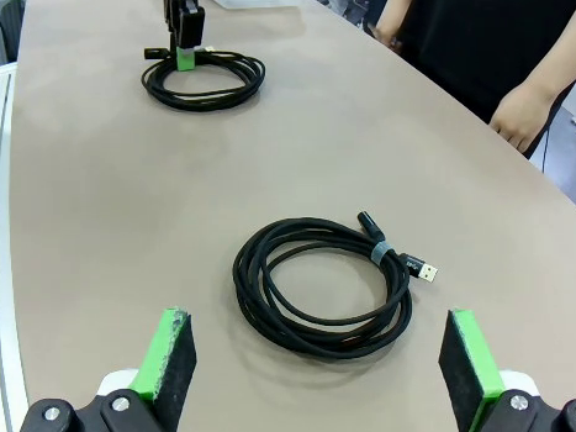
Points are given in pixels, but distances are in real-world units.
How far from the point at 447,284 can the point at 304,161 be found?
19.3 centimetres

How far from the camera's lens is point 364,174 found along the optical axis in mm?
456

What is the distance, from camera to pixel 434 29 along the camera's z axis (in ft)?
2.581

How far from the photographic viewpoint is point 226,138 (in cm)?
47.3

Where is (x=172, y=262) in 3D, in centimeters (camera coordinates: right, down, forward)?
(-9.3, 3.6, 34.6)

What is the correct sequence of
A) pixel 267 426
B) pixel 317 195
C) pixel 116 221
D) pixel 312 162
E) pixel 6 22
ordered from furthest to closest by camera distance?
pixel 6 22 > pixel 312 162 > pixel 317 195 > pixel 116 221 > pixel 267 426

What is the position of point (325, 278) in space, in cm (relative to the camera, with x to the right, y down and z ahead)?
(3.0, 5.0, 35.3)

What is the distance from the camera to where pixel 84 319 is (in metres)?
0.298

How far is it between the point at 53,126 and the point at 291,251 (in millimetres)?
324

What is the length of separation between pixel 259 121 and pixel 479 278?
293 mm

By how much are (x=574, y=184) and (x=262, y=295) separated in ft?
8.038

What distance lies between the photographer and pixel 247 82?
56.9 cm

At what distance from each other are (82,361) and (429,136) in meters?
0.457

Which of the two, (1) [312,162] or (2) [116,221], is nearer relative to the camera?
(2) [116,221]

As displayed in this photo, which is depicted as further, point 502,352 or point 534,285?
point 534,285

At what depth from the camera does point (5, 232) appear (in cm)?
52.5

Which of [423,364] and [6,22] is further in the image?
[6,22]

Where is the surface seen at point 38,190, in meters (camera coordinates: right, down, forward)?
(-0.243, -0.028, 0.387)

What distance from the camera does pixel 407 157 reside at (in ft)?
1.604

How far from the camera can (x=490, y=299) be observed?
0.355 metres

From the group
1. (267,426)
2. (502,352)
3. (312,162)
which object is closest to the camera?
(267,426)

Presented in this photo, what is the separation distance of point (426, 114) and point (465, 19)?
30.7cm

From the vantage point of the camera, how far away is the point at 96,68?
57.2 cm
